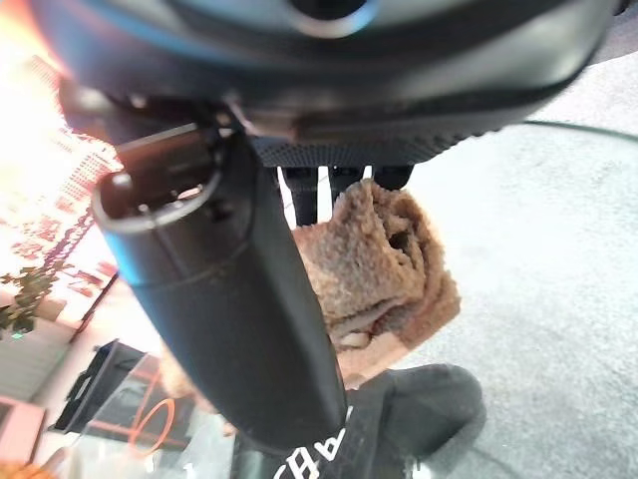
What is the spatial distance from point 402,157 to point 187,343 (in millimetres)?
64

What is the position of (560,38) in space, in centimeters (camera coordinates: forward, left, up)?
(4.1, -3.4, 3.0)

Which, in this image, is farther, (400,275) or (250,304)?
(400,275)

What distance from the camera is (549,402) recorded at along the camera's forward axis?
0.358 feet

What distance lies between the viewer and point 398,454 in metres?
0.121

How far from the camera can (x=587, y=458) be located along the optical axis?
94 mm

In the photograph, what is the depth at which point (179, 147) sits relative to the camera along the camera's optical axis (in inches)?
2.03

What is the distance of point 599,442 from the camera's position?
3.71 inches

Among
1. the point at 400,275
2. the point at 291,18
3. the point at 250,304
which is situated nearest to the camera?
the point at 291,18

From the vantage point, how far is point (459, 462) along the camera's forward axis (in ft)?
0.374

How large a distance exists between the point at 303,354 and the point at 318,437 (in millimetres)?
29

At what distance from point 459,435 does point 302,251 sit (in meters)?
0.097

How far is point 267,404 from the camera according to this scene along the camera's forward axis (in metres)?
0.072

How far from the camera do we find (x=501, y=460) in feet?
0.352

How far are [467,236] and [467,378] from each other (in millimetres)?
87

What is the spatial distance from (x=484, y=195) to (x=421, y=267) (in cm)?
11.3

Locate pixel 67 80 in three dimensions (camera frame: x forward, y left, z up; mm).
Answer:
(48, 40, 27)

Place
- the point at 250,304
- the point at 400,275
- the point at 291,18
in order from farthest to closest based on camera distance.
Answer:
the point at 400,275
the point at 250,304
the point at 291,18

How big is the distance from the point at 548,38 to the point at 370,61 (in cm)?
2.5

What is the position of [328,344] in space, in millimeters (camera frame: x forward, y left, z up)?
(75, -3, -24)

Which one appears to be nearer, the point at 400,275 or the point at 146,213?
the point at 146,213

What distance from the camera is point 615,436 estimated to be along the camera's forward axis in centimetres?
9.3

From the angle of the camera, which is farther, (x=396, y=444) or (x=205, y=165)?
(x=396, y=444)
